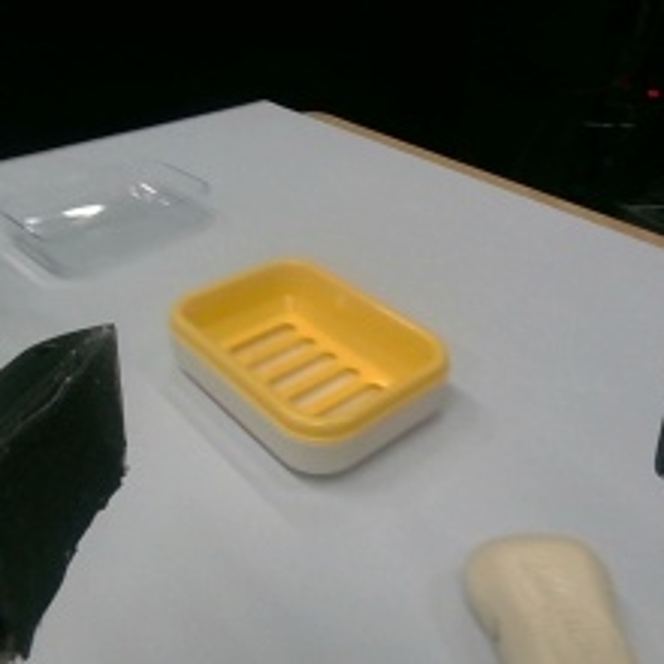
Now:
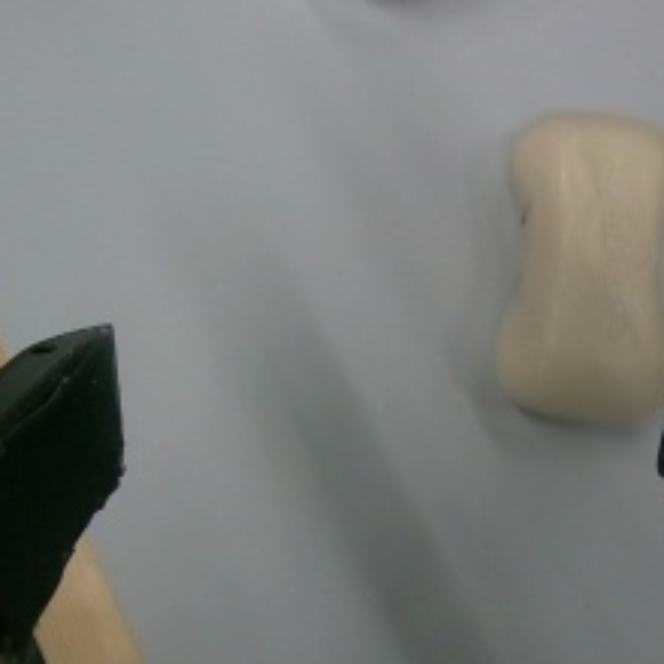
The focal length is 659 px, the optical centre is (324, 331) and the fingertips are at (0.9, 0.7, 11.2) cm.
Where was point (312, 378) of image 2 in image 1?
out of view
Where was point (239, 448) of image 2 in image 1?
out of view
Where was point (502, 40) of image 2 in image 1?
[430, 496]
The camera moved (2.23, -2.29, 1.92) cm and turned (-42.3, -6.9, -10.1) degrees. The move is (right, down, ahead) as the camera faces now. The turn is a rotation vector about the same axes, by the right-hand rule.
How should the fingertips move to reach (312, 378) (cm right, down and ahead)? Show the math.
Same point in image 1: out of view, so can't triangulate
Depth: about 20.5 cm
Right of the camera = (x - centre x) * depth / focal length = (312 - 324) * 20.5 / 659 = -0.4 cm
Down from the camera = (y - centre y) * depth / focal length = (378 - 331) * 20.5 / 659 = 1.5 cm
Offset = (right, down, depth) - fingertips = (-0.4, 1.5, 20.5) - (0.9, 0.7, 11.2) = (-1.3, 0.8, 9.3) cm
Would the fingertips close on that exact spot? no
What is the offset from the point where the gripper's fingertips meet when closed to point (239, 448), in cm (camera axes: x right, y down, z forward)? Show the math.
Same point in image 1: out of view, so can't triangulate
Depth: about 20.1 cm
Right of the camera = (x - centre x) * depth / focal length = (239 - 324) * 20.1 / 659 = -2.6 cm
Down from the camera = (y - centre y) * depth / focal length = (448 - 331) * 20.1 / 659 = 3.6 cm
Offset = (right, down, depth) - fingertips = (-2.6, 3.6, 20.1) - (0.9, 0.7, 11.2) = (-3.5, 2.9, 8.9) cm
Would the fingertips close on that exact spot? no
